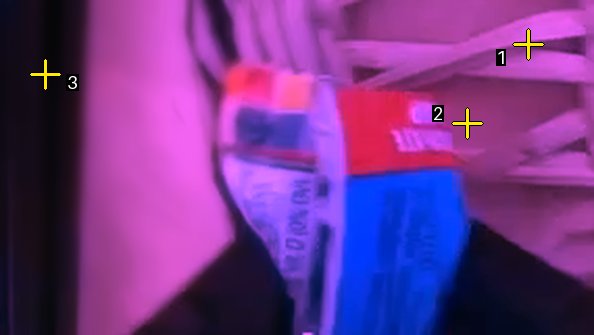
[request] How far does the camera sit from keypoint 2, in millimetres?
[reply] 101 millimeters.
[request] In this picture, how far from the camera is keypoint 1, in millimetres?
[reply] 94 millimeters.
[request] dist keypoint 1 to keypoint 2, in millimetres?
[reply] 15 millimeters.
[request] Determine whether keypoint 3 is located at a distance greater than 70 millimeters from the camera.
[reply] Yes.
